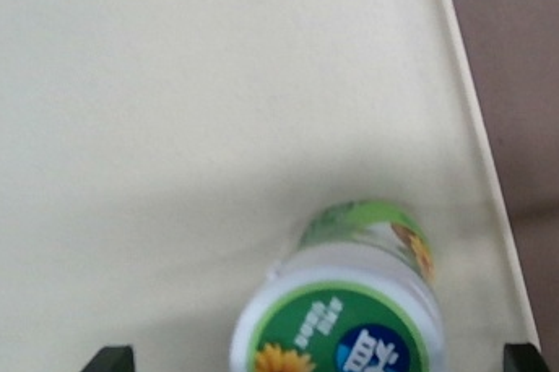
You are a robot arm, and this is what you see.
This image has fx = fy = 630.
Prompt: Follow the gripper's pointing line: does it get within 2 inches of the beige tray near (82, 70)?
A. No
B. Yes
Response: A

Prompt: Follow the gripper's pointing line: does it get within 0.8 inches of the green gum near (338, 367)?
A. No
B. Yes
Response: B

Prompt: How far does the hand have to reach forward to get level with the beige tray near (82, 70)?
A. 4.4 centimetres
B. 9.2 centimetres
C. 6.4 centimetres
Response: B

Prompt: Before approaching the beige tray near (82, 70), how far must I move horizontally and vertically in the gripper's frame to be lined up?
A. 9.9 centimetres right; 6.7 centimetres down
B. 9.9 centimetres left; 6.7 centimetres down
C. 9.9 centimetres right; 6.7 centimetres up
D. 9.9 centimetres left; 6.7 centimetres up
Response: D

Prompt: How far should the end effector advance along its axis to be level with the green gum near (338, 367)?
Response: 0.6 centimetres

